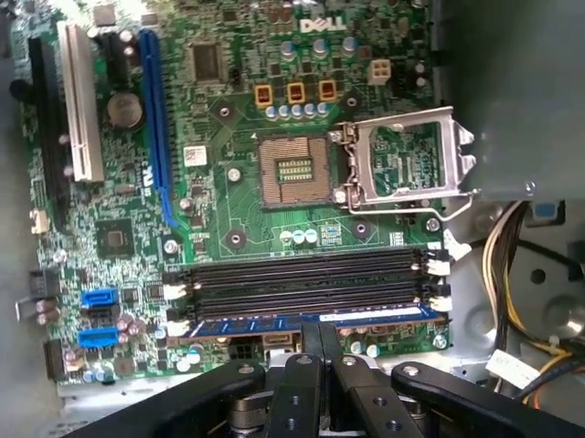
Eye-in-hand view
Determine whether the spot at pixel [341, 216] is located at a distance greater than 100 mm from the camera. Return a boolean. true
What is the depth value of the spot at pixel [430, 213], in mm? 218 mm
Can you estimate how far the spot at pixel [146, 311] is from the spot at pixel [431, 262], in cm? 17.2 cm
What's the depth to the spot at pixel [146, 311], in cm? 21.9 cm
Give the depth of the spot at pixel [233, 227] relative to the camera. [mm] 216 mm
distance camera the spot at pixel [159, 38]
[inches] 8.2 in
